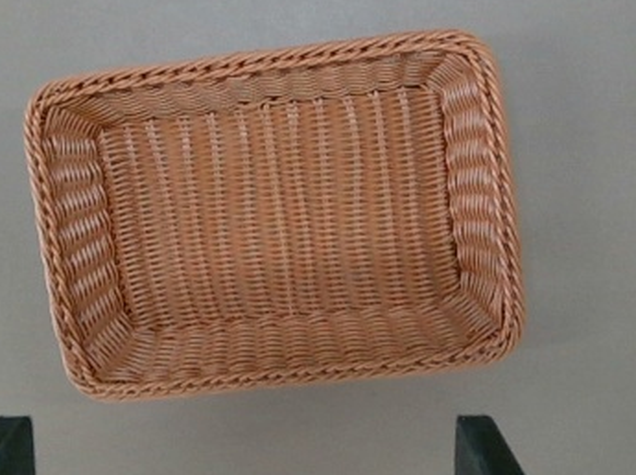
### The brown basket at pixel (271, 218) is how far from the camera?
0.575 meters.

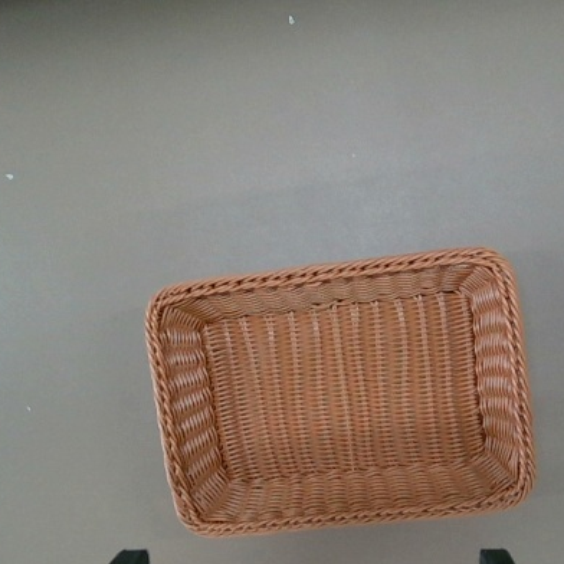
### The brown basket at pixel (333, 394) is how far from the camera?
0.574 meters.

